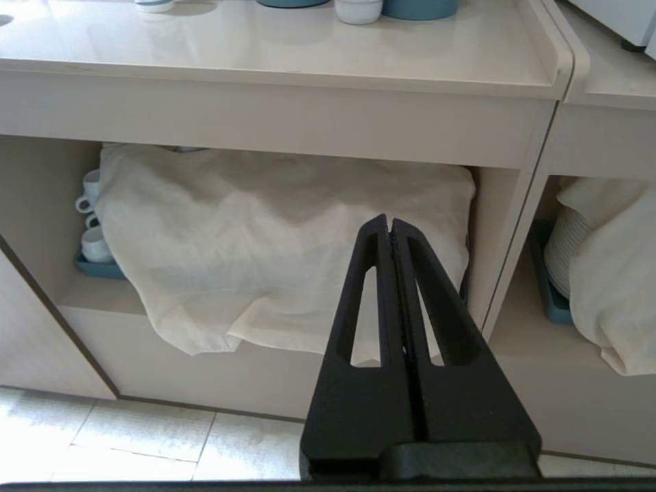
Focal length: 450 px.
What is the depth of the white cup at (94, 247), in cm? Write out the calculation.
Real size ≈ 7.2 cm
Edges: (87, 229), (100, 262)
Size in pixels = √((100 − 87)² + (262 − 229)²) = 35 px
Distance from the camera = focal length × real size ÷ size in pixels = 450 × 7.2 ÷ 35 = 92.6 cm
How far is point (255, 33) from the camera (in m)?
0.561
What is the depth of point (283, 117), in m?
0.514
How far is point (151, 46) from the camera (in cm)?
53.0
